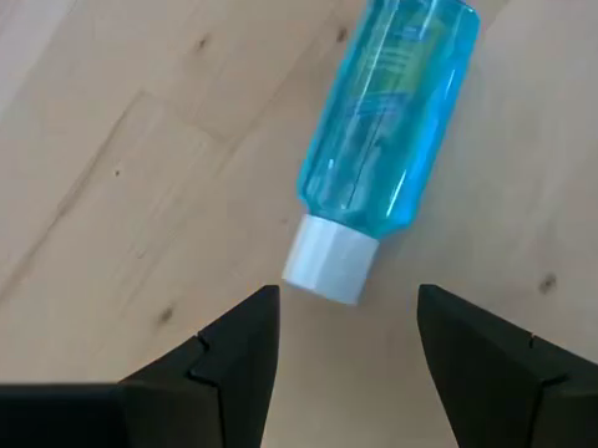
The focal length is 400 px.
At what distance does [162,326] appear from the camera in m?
0.13

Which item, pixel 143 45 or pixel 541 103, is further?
pixel 143 45

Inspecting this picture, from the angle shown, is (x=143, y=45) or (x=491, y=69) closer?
(x=491, y=69)

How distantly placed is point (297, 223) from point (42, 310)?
9.7 centimetres

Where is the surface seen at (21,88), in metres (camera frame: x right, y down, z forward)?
(-0.110, -0.054, 0.162)

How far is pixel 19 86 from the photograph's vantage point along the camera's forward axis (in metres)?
0.16

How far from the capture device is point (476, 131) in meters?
0.12

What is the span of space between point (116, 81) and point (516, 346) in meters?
0.15

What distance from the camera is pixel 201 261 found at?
0.439 ft

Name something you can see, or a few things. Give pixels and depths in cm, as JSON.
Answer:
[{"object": "blue tube", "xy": [389, 118], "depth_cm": 10.5}]

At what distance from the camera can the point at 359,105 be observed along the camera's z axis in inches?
4.24

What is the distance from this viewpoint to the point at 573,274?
0.356 ft

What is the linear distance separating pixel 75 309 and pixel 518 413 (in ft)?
0.45

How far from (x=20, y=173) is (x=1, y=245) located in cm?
2.8

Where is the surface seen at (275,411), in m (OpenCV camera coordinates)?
(-0.007, 0.057, 0.121)

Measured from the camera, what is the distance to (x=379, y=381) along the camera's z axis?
0.380 ft

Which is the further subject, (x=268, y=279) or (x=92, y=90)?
(x=92, y=90)

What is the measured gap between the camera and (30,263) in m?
0.15
